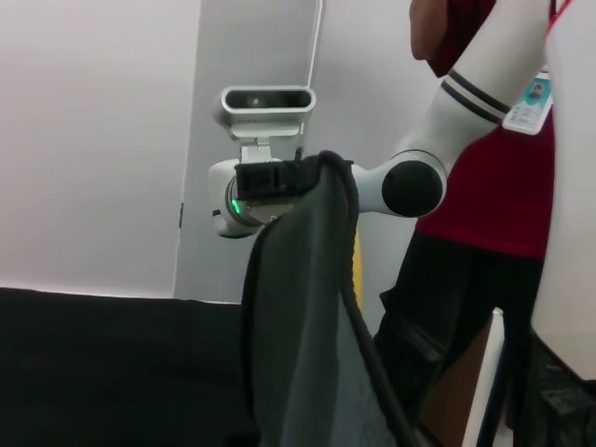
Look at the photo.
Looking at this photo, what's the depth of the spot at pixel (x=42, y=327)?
76.7 cm
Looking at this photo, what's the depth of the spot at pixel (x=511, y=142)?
96.8 cm
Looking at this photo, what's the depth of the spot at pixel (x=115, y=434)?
57.5 cm
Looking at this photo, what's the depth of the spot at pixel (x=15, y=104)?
79.7 cm
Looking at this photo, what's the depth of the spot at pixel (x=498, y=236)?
105.7 cm
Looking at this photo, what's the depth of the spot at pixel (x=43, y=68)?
79.0 cm
